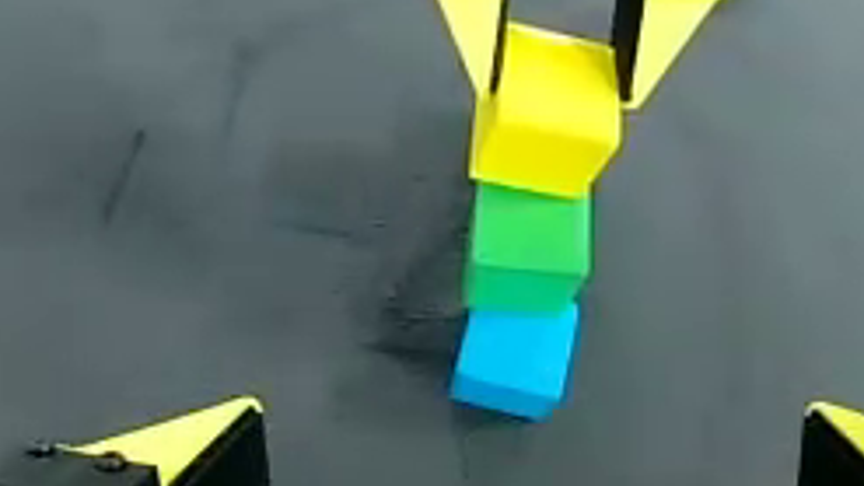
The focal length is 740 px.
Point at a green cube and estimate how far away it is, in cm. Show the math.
Pixel: (533, 236)
Edges: (470, 246), (589, 246)
Size in pixels = 589 - 470 = 119 px
Real size ≈ 3.1 cm
Depth = focal length * real size / size in pixels = 740 * 3.1 / 119 = 19.3 cm
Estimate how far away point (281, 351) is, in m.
0.217
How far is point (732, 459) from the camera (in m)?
0.222
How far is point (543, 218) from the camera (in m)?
0.193
